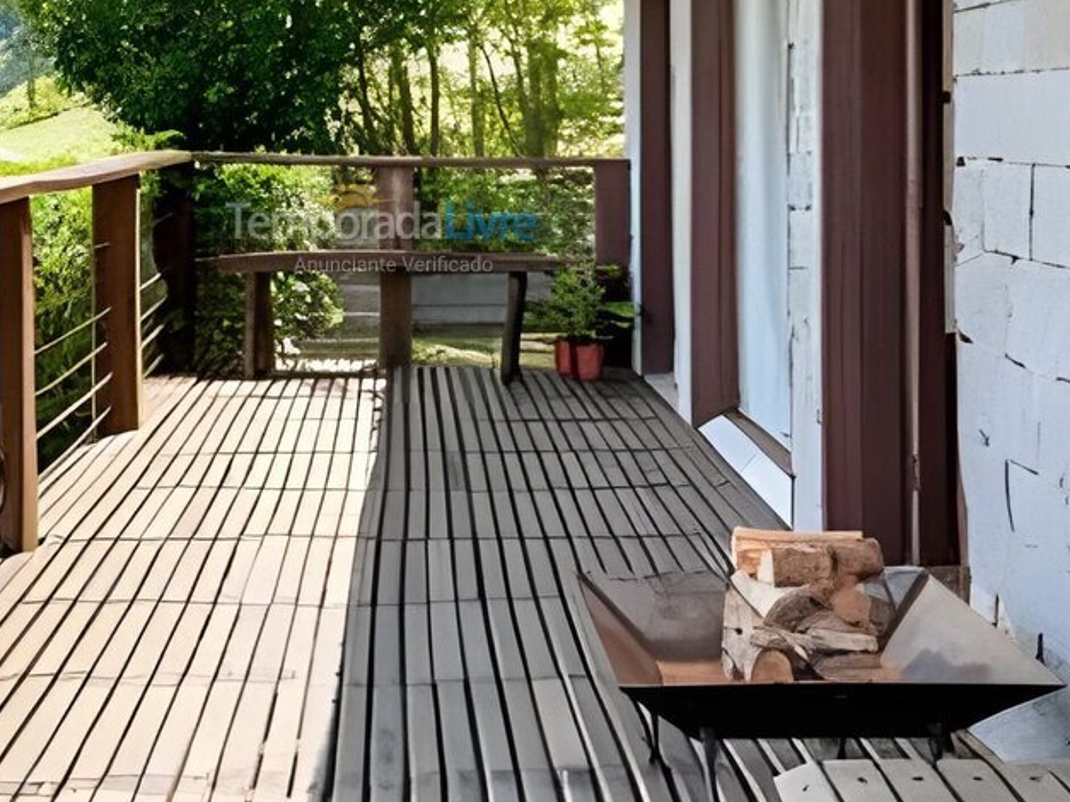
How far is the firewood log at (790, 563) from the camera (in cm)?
215.4
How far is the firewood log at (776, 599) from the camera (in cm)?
213.7
